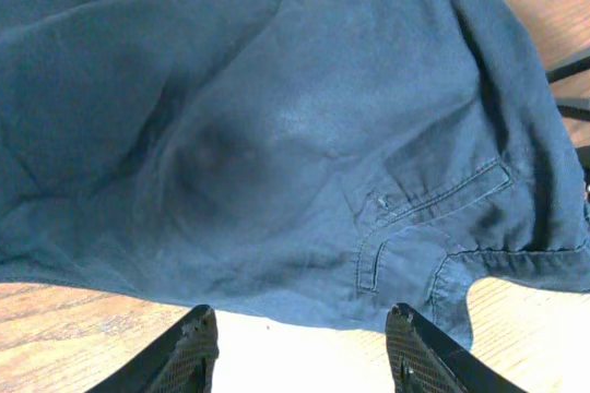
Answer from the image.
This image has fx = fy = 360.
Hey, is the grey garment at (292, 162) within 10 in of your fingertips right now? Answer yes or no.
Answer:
yes
